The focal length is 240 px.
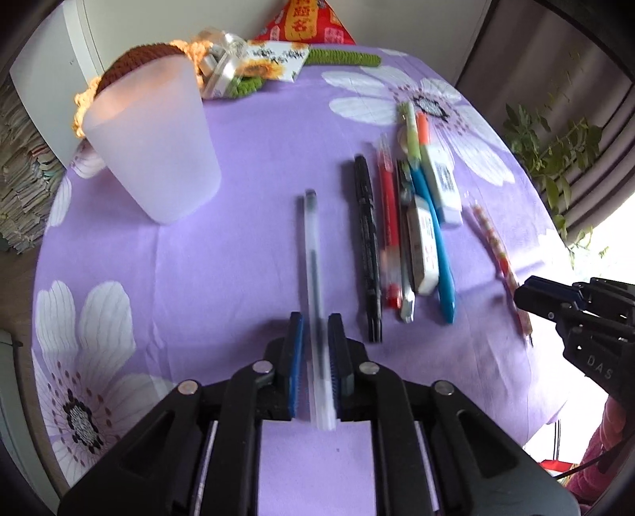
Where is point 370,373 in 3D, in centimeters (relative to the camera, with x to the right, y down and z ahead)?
(1.8, 3.9, 7.5)

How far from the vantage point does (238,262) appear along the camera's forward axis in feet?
0.473

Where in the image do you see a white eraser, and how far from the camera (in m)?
(422, 246), 0.143 m

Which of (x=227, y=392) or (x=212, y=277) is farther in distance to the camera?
(x=212, y=277)

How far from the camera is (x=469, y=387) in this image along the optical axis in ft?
0.403

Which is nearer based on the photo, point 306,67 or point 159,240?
point 159,240

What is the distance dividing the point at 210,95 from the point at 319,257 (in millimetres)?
207

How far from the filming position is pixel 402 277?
143 mm

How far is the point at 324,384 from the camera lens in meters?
0.119

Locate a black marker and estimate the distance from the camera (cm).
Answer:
[366, 246], 15.0 cm

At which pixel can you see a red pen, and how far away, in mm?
(389, 222), 158 mm

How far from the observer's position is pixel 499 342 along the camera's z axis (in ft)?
0.445

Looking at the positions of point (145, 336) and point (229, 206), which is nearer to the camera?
point (145, 336)

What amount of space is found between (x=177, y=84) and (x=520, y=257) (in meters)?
0.278

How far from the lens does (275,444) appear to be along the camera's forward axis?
105 millimetres

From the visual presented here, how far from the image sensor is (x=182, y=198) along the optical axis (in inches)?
5.53

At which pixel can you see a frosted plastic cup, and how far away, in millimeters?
[155,146], 96 millimeters

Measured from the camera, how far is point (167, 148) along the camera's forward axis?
0.339 ft

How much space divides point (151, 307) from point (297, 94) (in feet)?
0.803

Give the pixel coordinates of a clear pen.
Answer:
(312, 246)

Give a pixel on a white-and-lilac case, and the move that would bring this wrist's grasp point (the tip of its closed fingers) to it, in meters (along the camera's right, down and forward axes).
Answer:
(443, 183), offset (0.097, -0.094, 0.035)

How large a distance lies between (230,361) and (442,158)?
0.216 m

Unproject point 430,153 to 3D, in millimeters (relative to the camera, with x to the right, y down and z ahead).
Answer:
(92, -88, 174)
